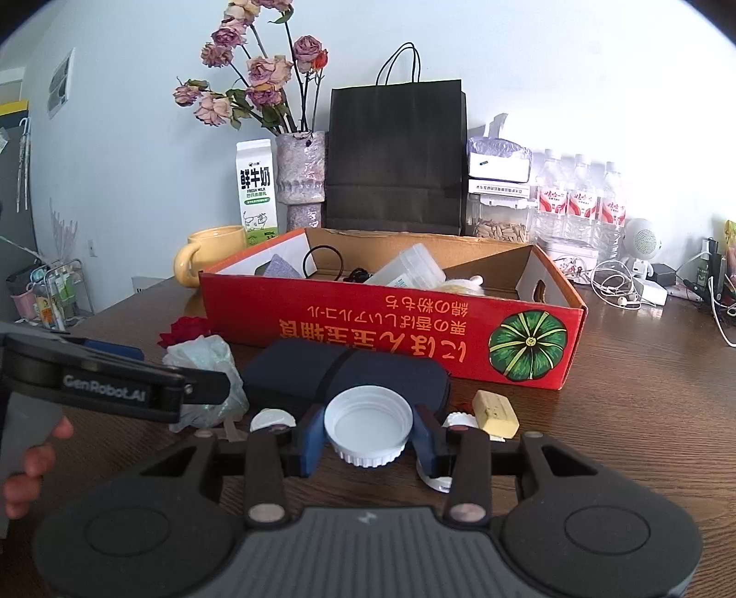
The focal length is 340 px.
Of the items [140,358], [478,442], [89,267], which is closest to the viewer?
[478,442]

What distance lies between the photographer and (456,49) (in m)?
0.49

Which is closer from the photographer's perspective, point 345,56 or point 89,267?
point 345,56

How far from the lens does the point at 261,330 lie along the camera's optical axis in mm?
292

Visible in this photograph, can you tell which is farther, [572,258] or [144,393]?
[572,258]

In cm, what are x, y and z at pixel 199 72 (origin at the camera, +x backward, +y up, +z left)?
(-67.8, 74.3, 48.6)

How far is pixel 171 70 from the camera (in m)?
0.69

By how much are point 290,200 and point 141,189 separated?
2.448ft

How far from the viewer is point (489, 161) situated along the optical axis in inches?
18.33

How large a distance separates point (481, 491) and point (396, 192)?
580 mm

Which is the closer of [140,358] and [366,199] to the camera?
[140,358]

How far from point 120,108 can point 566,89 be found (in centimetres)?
140.5

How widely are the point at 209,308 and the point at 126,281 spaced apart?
1235mm

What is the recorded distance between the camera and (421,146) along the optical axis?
519 millimetres

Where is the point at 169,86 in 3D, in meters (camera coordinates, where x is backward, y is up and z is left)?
(-0.723, 0.764, 0.622)

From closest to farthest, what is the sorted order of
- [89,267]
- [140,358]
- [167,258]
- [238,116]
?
[140,358]
[238,116]
[167,258]
[89,267]

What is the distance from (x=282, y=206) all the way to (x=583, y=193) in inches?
23.78

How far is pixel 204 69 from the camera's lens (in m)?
0.67

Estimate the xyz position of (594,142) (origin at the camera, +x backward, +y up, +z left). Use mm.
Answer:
(-477, 363, -432)

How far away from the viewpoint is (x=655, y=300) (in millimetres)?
415

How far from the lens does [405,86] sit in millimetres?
485

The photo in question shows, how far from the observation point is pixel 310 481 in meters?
0.17

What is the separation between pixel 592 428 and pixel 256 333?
0.934 feet
